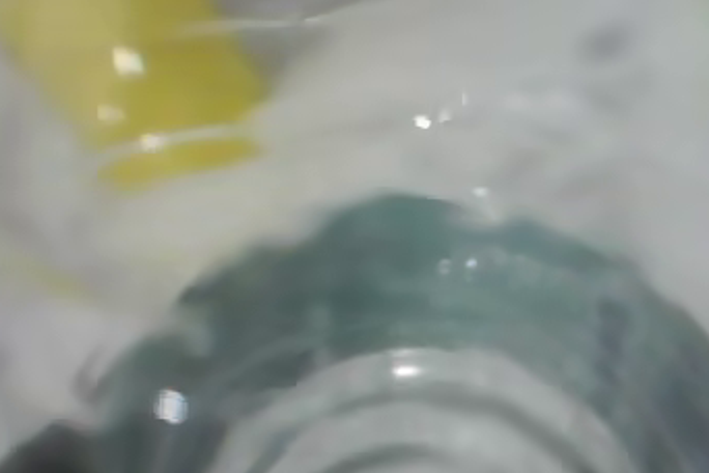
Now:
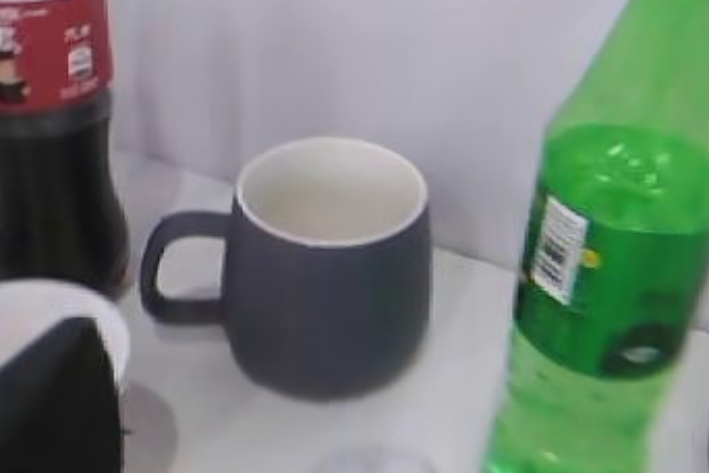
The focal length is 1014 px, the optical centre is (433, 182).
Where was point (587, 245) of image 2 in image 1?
out of view
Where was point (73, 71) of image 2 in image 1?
out of view
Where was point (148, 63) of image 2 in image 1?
out of view
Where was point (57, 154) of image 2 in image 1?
out of view
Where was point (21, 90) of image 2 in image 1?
out of view
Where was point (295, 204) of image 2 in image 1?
out of view
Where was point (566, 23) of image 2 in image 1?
out of view
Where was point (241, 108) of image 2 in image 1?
out of view
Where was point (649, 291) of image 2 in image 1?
out of view
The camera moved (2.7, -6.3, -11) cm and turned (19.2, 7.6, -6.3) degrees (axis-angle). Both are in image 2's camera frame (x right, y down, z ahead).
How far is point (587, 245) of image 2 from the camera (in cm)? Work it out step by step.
In image 1: out of view, so can't triangulate
Depth by eye ~ 29.1 cm
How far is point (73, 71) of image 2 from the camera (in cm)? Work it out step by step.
In image 1: out of view, so can't triangulate
Depth by eye ~ 38.3 cm
